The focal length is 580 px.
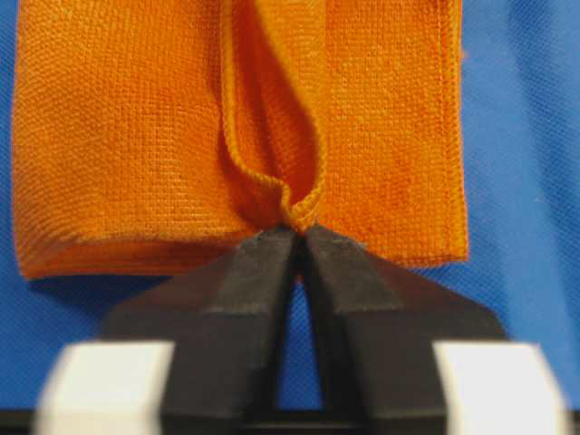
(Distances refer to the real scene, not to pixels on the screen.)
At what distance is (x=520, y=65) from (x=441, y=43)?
0.120 feet

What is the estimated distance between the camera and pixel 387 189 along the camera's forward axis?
0.17 meters

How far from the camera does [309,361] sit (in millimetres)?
179

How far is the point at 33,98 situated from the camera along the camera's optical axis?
167 mm

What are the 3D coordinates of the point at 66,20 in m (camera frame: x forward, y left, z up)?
(0.168, 0.062, 0.057)

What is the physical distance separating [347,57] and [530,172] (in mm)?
69

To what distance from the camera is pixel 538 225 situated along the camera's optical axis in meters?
0.18

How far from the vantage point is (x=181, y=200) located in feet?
0.53

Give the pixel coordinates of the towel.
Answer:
[137, 119]

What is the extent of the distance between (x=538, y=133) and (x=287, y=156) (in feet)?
0.28

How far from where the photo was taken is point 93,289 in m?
0.19

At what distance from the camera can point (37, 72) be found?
0.17 m

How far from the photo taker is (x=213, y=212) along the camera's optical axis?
0.16m

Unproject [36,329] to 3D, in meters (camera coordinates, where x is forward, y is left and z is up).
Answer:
(0.177, 0.075, -0.036)

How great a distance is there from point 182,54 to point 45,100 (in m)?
0.04
